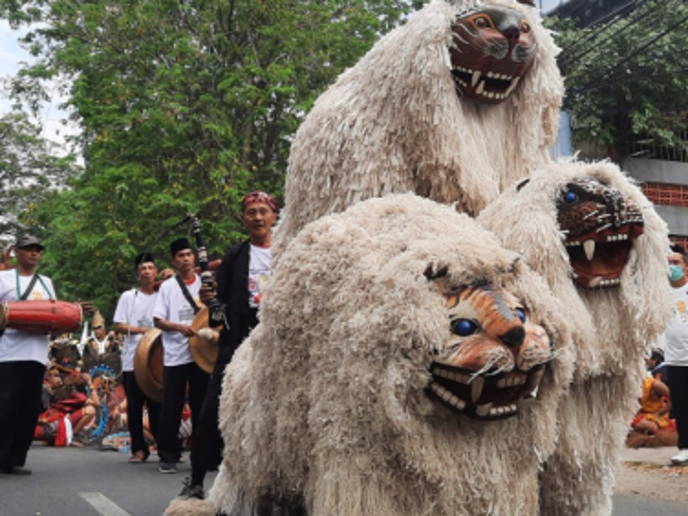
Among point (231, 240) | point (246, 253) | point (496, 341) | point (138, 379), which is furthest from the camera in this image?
point (231, 240)

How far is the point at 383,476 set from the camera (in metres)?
2.89

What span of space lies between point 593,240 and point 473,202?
55 cm

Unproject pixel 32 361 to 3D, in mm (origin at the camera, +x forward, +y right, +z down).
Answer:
(6640, -2257, 749)

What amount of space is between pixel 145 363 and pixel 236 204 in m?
8.29

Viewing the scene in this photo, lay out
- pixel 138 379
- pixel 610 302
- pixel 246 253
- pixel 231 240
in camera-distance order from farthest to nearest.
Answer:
pixel 231 240
pixel 138 379
pixel 246 253
pixel 610 302

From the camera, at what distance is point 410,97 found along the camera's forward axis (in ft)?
11.8

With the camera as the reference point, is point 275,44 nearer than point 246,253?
No

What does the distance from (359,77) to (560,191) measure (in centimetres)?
101

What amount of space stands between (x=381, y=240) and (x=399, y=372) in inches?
18.3

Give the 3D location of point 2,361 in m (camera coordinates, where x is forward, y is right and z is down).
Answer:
(6.58, -2.45, 0.74)

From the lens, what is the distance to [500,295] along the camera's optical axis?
277cm

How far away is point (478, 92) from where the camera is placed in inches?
148

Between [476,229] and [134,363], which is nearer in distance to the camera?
[476,229]

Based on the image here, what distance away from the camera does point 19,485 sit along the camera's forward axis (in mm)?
6326

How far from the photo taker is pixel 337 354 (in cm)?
292

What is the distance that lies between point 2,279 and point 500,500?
506 centimetres

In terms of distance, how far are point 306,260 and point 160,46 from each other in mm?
14445

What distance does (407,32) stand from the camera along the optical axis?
3708 millimetres

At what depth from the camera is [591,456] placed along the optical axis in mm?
3565

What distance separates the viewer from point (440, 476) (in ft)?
9.33

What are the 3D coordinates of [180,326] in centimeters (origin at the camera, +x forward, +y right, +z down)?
(652, -115, 48)

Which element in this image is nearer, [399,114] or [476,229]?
[476,229]
